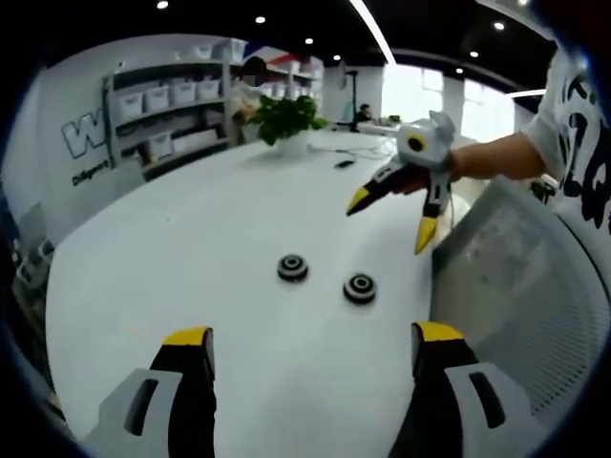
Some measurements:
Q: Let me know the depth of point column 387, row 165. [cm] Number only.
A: 27.9
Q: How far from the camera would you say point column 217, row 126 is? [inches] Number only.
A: 96.3
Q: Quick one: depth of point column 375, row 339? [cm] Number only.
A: 20.0
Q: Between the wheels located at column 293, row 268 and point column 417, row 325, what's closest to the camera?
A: point column 417, row 325
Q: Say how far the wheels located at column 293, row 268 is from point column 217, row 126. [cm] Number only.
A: 302.2
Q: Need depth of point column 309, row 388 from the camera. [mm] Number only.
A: 156
